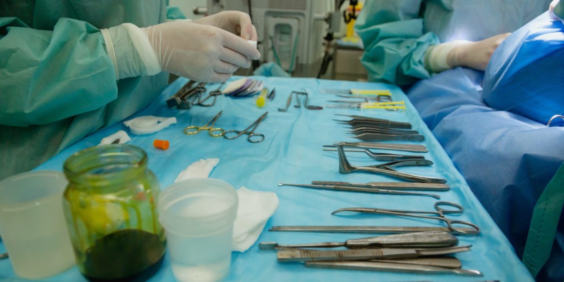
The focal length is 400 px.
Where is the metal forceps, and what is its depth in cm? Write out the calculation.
Position in the image: (413, 214)
Endpoints: (333, 211), (479, 227)
Span in the image = √((479 − 333)² + (227 − 211)²) = 147 px
Real span ≈ 16.0 cm
Distance = focal length × real span ÷ span in the image = 400 × 16.0 ÷ 147 = 43.5 cm
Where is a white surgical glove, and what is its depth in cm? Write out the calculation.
Position in the image: (177, 50)
Endpoints: (106, 46), (259, 55)
Span in the image = √((259 − 106)² + (55 − 46)²) = 153 px
Real span ≈ 22.5 cm
Distance = focal length × real span ÷ span in the image = 400 × 22.5 ÷ 153 = 58.8 cm
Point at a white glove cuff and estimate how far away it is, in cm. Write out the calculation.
Position in the image: (130, 51)
Endpoints: (110, 27), (152, 75)
Span in the image = √((152 − 110)² + (75 − 27)²) = 64 px
Real span ≈ 8.8 cm
Distance = focal length × real span ÷ span in the image = 400 × 8.8 ÷ 64 = 55.0 cm
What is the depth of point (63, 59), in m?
0.49
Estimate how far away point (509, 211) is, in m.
0.48
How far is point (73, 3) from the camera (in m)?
0.55
